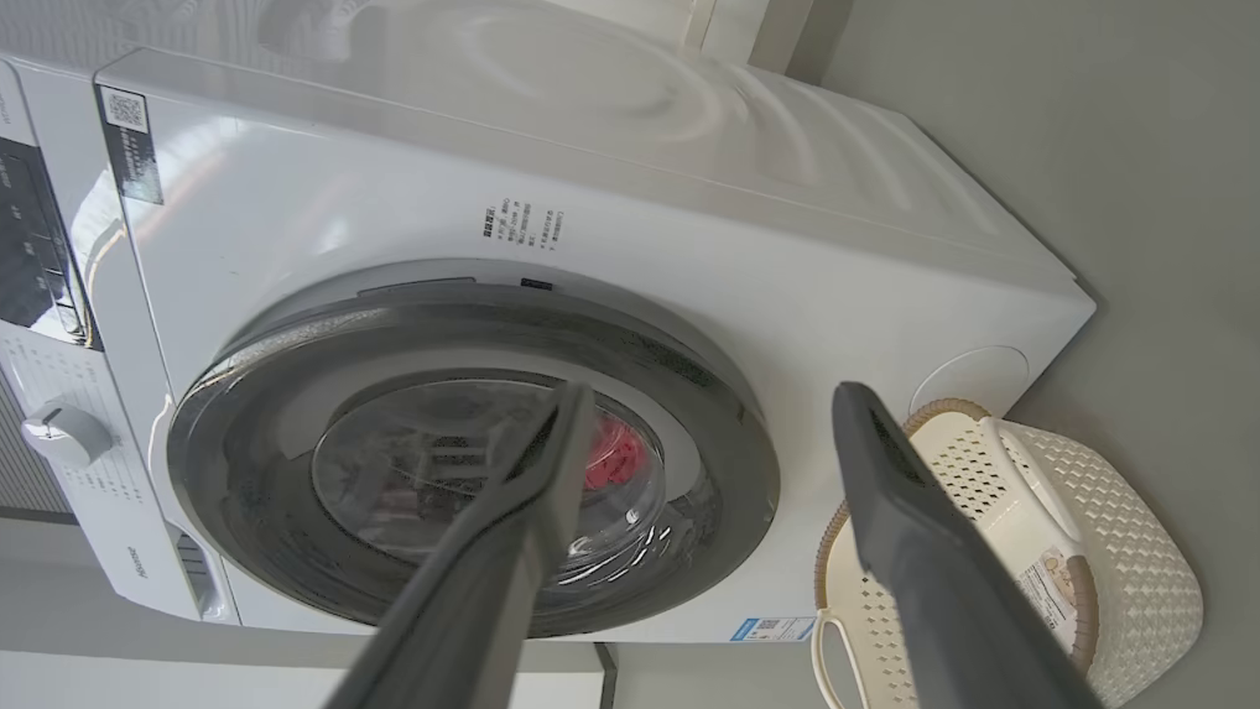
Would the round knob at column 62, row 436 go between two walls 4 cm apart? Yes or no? no
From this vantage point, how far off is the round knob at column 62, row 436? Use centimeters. That's 42.7 cm.
